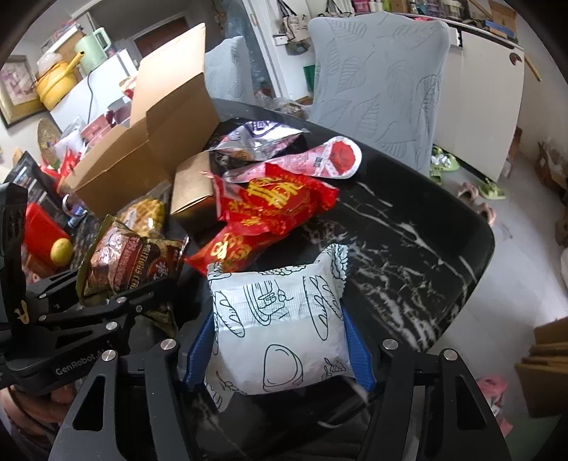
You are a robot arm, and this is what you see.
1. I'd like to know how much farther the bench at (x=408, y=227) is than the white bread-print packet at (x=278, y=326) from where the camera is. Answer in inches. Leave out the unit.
2.6
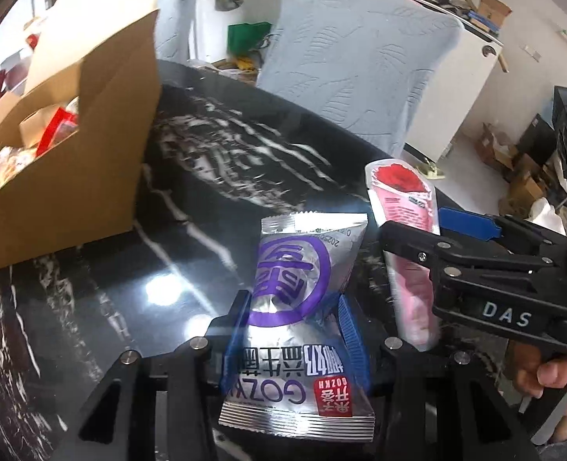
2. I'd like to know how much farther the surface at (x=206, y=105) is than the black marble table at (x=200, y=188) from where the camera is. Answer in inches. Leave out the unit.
2.6
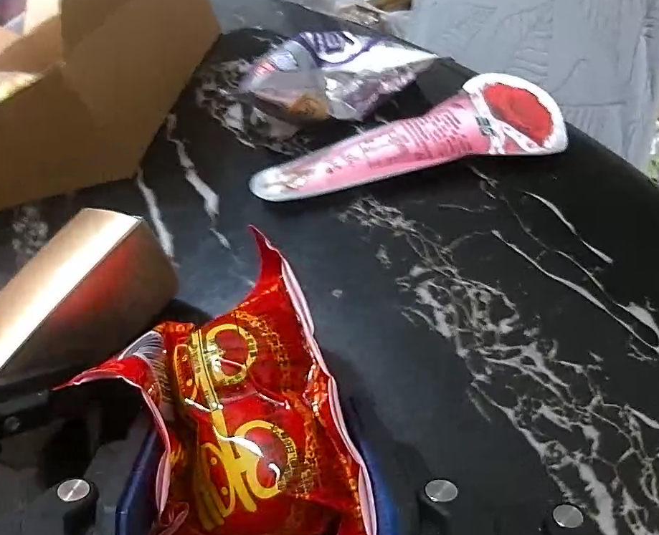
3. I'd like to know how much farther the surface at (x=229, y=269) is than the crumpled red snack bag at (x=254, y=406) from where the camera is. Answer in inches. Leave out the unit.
3.3
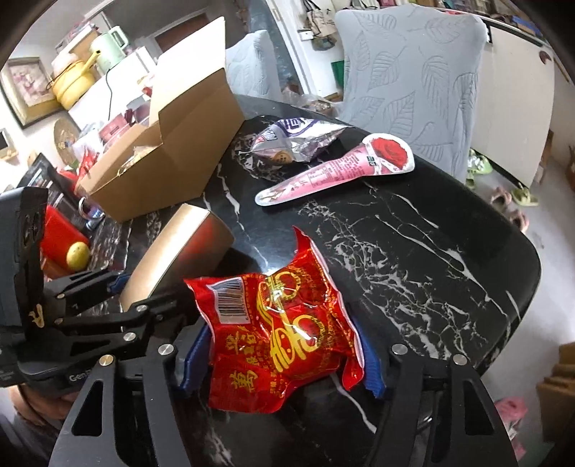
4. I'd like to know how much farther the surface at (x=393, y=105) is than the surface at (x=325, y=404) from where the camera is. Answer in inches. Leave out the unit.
12.6
